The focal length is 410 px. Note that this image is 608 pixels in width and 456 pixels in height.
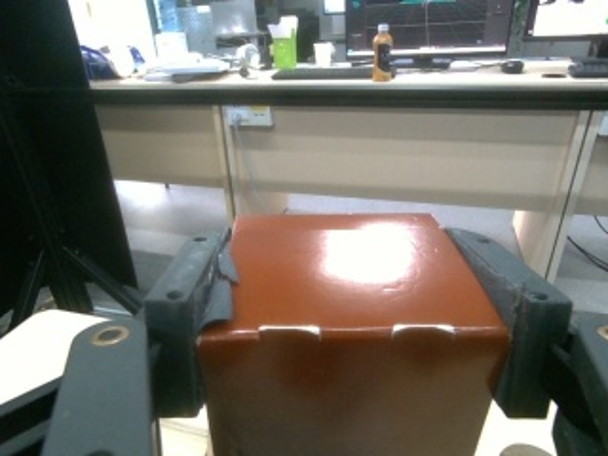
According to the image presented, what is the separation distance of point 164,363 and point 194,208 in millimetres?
2240

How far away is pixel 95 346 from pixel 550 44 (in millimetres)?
1807

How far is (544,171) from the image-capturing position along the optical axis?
4.282 feet

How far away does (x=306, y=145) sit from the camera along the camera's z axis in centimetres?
147.4

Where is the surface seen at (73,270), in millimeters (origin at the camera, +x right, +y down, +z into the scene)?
(-775, 144, 1371)

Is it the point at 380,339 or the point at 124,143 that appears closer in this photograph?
the point at 380,339

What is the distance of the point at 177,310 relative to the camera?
73 millimetres

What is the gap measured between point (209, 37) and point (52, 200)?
2748mm

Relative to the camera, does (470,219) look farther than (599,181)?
Yes

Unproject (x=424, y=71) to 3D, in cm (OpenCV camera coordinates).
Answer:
(44.4, -57.7, 152.6)

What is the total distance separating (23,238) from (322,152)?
1.012 meters

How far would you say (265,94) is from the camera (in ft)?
3.089

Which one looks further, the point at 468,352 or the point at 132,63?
the point at 132,63

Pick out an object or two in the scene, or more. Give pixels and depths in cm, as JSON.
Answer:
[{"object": "brown box", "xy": [352, 379], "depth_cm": 8.0}]

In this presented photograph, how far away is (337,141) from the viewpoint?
4.717 feet

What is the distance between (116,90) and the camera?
1037mm

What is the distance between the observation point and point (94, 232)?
1344 millimetres

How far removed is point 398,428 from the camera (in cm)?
8.7
